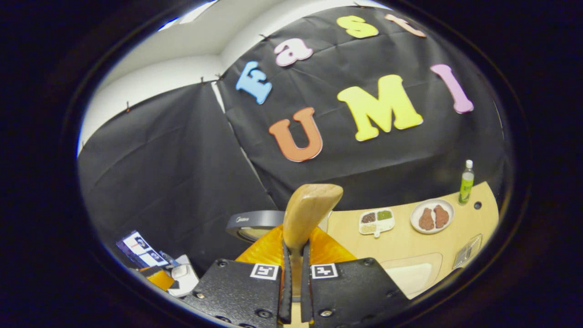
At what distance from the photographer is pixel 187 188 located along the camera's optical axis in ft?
3.07

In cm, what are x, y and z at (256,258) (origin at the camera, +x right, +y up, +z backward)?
(-2.4, -7.1, -7.9)

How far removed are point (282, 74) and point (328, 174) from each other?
76.5 cm

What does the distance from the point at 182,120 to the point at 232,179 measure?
671 millimetres

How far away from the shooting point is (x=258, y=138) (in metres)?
0.99

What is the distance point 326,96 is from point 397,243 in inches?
33.71

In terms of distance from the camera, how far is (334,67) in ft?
1.95

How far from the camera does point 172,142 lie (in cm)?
88.5

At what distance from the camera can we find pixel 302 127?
81.2 cm

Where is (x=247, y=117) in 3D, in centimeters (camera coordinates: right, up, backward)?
(-32.9, 40.2, -97.1)

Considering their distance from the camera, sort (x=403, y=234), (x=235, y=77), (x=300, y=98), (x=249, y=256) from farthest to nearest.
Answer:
(x=235, y=77), (x=300, y=98), (x=403, y=234), (x=249, y=256)

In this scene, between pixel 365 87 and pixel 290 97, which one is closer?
pixel 365 87

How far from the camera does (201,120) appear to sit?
839mm

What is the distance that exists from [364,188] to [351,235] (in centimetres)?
31.5

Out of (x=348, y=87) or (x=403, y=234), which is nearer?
(x=403, y=234)

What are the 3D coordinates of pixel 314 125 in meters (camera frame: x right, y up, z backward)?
(0.122, 0.259, -0.777)

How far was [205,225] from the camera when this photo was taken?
0.93 metres

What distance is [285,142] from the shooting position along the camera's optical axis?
0.89 meters

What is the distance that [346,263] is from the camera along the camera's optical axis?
6.4 cm

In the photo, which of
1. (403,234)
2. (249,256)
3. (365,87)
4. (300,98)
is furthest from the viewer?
(300,98)

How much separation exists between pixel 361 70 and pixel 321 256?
84.7 centimetres

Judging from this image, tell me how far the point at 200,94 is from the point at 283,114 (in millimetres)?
712

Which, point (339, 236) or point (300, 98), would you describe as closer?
point (339, 236)
